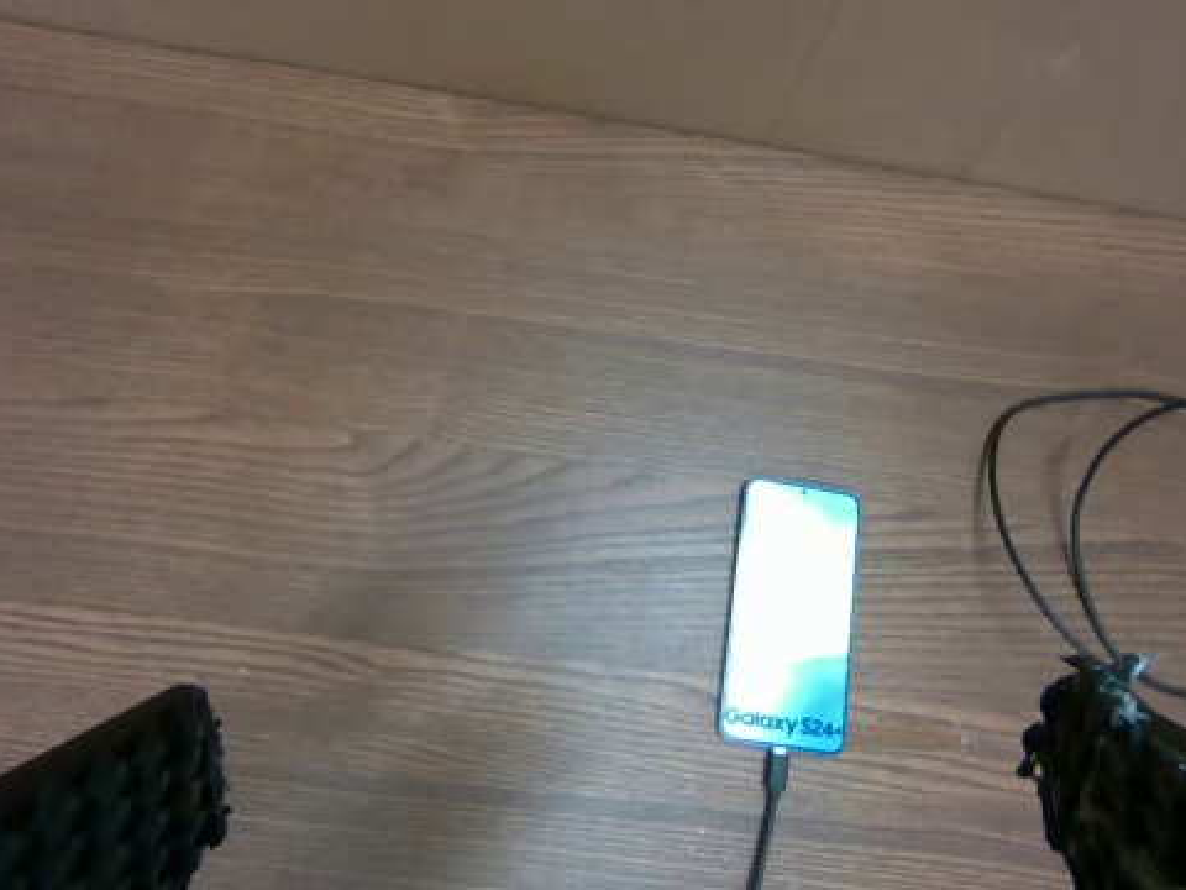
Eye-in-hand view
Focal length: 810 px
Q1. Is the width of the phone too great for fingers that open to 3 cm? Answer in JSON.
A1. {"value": true}

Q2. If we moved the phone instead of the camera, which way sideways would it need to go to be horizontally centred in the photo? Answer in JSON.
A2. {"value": "left"}

